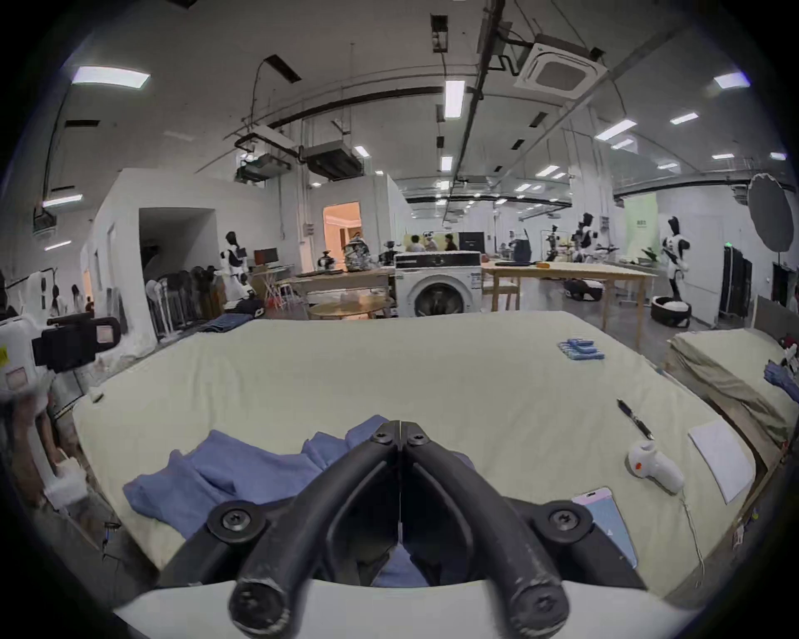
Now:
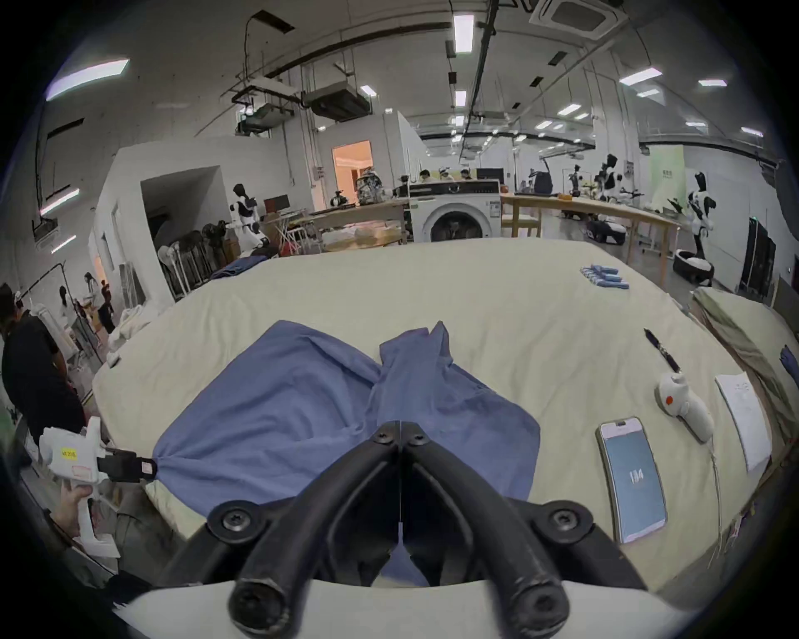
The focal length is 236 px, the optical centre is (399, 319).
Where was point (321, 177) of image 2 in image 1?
[310, 234]
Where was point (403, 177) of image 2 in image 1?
[389, 243]
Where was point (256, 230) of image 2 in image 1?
[244, 281]
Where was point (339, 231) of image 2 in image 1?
[325, 294]
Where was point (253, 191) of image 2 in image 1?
[244, 241]
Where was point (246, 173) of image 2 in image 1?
[239, 221]
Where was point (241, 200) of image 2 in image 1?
[232, 248]
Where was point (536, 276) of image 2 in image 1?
[515, 353]
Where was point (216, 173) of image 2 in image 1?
[210, 216]
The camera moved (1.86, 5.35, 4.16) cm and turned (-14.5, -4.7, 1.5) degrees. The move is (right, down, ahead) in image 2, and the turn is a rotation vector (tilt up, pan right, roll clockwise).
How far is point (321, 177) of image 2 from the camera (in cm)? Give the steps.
Match in image 1: (310, 234)
Lens distortion: too large to triangulate
Depth by eye ≈ 564.6 cm
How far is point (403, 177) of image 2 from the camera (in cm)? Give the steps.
Match in image 1: (389, 243)
Lens distortion: too large to triangulate
Depth by eye ≈ 261.7 cm
